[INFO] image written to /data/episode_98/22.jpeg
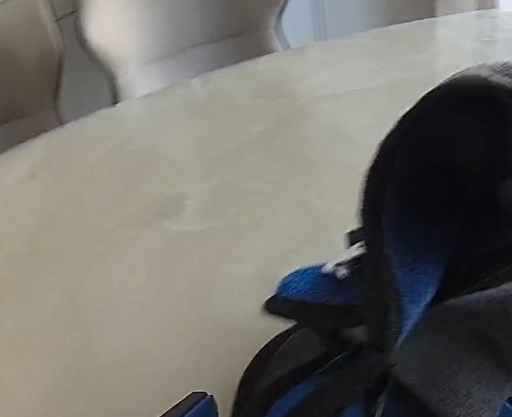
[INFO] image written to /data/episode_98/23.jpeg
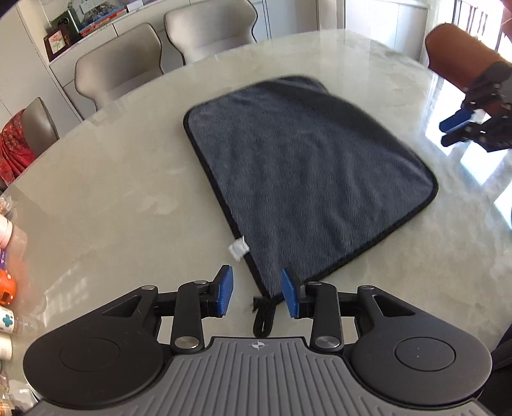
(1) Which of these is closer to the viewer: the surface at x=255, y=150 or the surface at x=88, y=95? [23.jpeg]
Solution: surface at x=255, y=150
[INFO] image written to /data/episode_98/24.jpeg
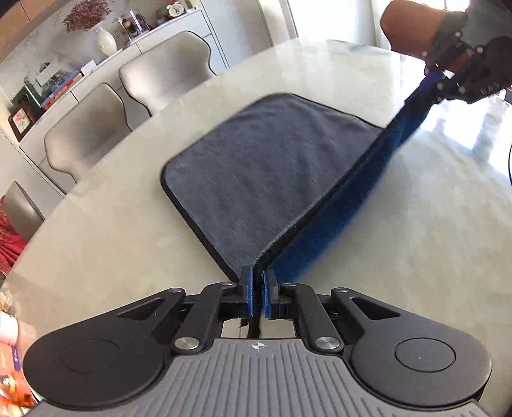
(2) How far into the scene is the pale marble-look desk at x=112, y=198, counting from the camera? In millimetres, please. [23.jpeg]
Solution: 337
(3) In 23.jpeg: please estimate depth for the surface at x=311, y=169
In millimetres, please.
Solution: 298
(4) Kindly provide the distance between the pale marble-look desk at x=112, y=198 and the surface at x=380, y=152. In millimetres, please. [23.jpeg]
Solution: 416
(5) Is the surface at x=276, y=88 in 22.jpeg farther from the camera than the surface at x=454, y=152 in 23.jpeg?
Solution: yes
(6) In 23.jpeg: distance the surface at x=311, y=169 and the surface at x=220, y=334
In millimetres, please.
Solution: 224
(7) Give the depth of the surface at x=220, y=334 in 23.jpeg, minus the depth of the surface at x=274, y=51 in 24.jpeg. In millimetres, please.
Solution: -395
